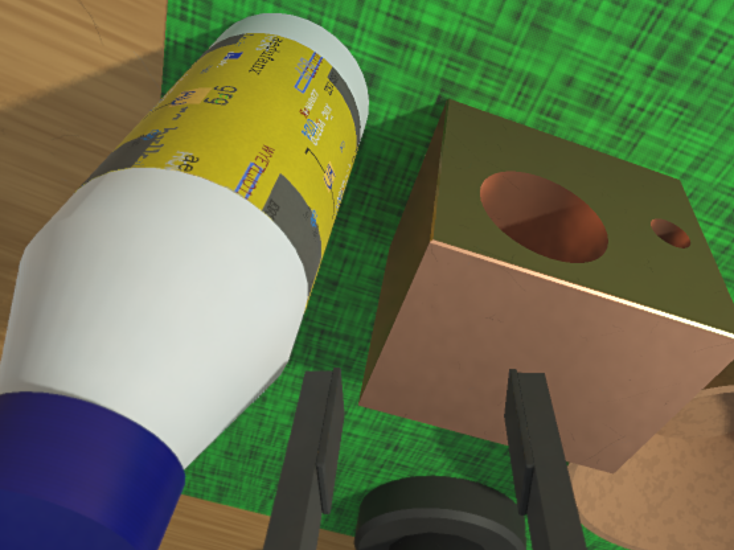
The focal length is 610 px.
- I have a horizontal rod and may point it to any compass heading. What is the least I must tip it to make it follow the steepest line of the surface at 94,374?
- 68 degrees
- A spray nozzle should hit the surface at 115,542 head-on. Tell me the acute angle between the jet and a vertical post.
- 1 degree
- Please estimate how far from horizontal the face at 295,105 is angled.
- 90 degrees
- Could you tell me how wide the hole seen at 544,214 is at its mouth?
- 0.033 m
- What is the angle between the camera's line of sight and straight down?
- 43 degrees
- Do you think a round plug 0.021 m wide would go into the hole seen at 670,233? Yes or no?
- no
